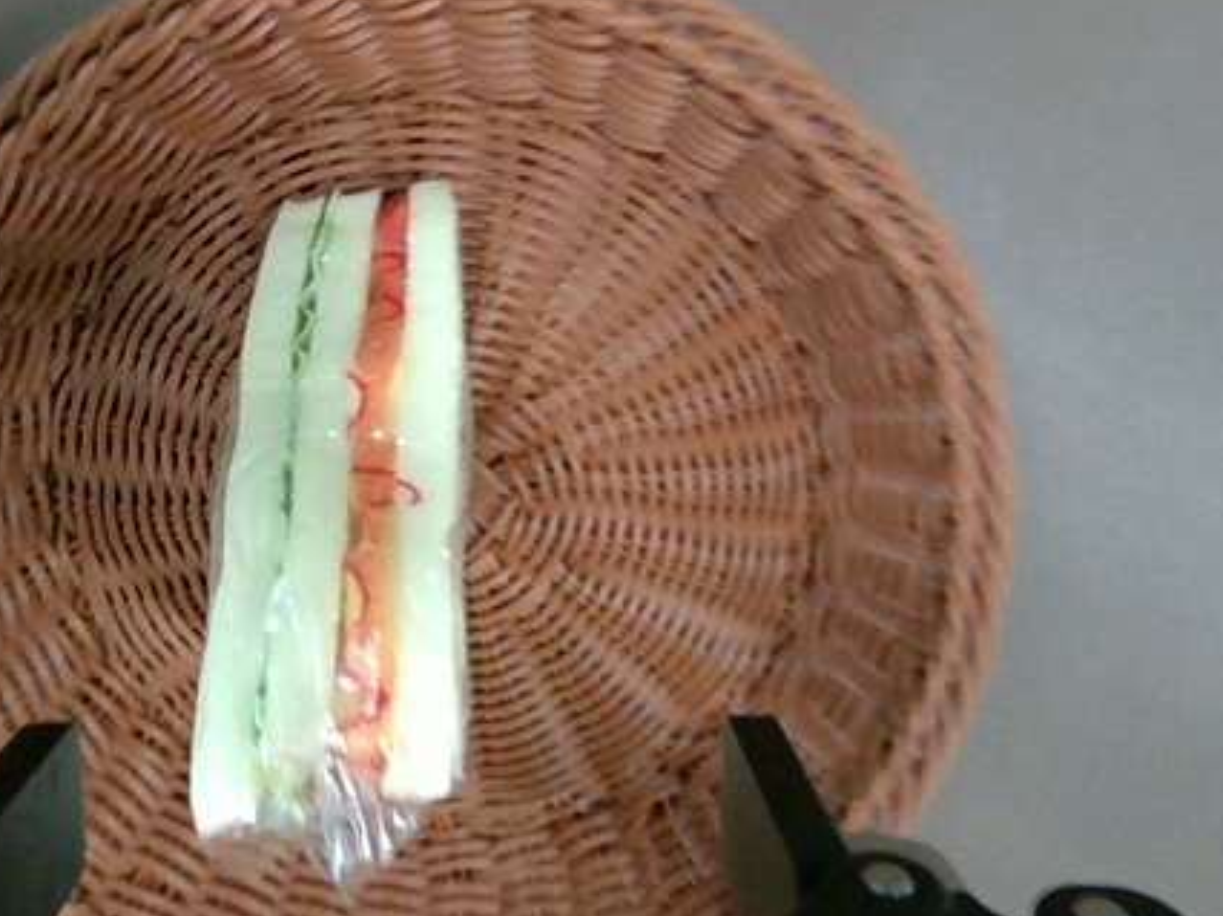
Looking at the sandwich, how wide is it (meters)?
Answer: 0.052 meters
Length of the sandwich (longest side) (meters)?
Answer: 0.156 meters
